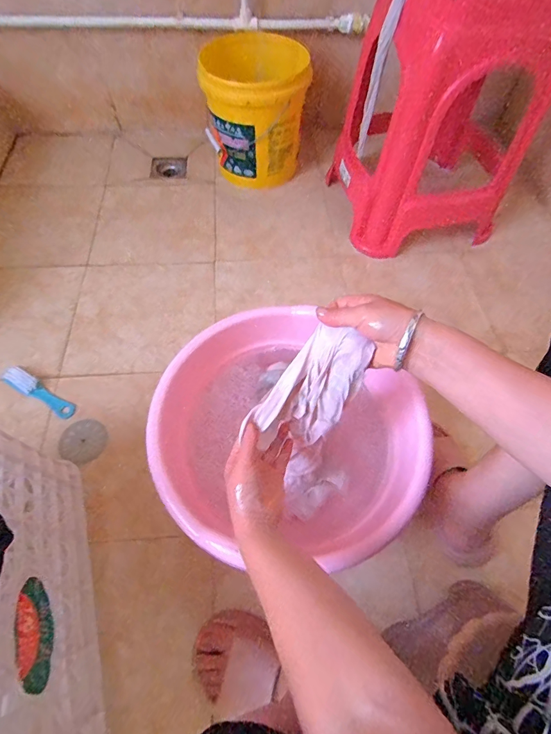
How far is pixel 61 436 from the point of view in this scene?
0.667m

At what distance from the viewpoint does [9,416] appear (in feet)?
2.219

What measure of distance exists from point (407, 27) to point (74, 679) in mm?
1146

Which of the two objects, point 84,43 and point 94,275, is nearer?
point 94,275

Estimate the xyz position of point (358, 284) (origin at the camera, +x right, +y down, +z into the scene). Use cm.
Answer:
(20.5, -20.4, 92.1)

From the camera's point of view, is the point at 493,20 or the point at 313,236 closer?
the point at 493,20

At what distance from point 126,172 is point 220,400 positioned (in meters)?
0.861

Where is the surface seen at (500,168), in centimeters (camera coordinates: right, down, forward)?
(59.7, -52.6, 98.3)

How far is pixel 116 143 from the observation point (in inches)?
44.72

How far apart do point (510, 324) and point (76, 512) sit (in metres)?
0.959

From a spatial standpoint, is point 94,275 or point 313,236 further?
point 313,236

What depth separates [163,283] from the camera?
0.866m

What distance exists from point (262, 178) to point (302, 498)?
86.1cm

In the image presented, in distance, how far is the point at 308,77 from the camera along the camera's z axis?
92.5 cm

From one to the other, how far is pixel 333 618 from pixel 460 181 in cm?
116.9

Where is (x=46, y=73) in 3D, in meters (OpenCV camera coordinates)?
(-0.642, -0.824, 1.046)

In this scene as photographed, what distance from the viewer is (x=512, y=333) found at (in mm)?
850

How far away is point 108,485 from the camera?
62.4cm

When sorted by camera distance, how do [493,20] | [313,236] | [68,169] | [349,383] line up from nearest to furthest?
[349,383] → [493,20] → [313,236] → [68,169]

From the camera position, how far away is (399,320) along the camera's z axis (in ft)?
1.121

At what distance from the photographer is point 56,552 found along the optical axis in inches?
20.39

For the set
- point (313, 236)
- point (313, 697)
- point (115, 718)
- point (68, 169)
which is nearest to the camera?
point (313, 697)

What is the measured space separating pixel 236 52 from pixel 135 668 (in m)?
1.349
